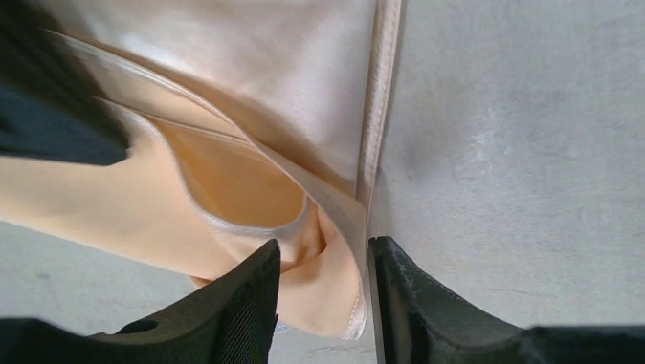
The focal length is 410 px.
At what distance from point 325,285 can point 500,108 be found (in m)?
0.101

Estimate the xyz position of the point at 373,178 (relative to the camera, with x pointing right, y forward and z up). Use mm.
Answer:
(21, 170, 2)

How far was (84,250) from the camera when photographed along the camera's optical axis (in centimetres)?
24.6

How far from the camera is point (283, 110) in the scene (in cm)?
16.2

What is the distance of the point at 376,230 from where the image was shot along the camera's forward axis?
0.185m

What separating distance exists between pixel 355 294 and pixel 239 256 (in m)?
0.054

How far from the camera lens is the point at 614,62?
125 millimetres

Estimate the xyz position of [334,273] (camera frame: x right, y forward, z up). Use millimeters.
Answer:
(5, 176, -39)

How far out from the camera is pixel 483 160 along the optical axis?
0.507 feet

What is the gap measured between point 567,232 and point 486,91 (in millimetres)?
71

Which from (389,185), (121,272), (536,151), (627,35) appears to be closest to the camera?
(627,35)

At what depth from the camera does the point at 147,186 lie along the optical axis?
0.192 meters

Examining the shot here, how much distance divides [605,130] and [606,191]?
26 mm

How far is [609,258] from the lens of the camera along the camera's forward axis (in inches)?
6.40

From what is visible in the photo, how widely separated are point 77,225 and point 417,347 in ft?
0.612

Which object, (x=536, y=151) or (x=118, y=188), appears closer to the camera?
(x=536, y=151)

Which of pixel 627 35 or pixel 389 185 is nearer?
pixel 627 35

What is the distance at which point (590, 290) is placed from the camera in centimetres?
17.3

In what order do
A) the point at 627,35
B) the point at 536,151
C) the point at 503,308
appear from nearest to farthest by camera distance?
the point at 627,35
the point at 536,151
the point at 503,308

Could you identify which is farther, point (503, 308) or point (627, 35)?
point (503, 308)

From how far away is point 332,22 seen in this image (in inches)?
5.37

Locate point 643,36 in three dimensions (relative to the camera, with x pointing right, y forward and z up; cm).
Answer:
(10.0, 11.9, 4.5)

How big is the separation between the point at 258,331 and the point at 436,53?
104mm
